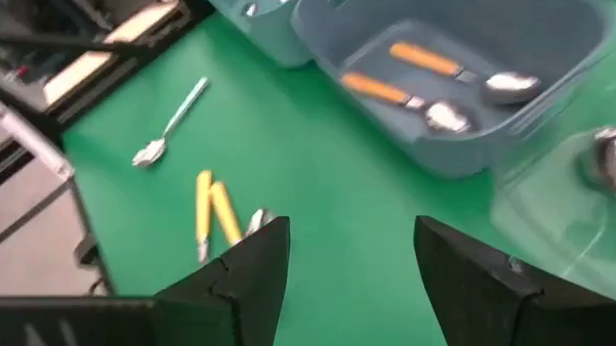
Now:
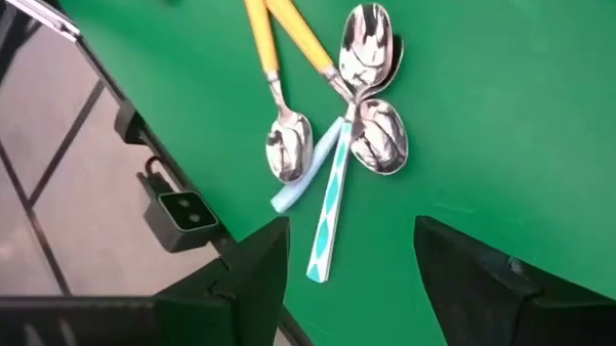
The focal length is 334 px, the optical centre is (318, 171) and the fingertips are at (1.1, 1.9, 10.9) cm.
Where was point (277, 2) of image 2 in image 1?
[217, 193]
